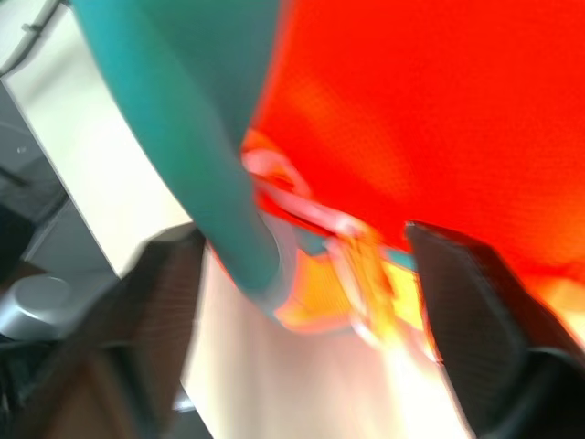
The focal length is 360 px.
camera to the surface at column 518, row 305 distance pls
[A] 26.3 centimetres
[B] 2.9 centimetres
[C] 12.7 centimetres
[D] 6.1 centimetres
[D] 6.1 centimetres
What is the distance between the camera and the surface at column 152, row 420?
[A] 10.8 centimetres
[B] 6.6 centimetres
[B] 6.6 centimetres
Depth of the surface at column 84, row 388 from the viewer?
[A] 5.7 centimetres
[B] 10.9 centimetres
[A] 5.7 centimetres
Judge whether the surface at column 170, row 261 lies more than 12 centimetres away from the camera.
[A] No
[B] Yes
[A] No
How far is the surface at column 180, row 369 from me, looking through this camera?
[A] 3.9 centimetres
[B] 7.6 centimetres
[B] 7.6 centimetres
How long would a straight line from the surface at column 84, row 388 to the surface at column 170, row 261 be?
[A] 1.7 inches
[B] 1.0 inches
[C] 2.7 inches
[B] 1.0 inches
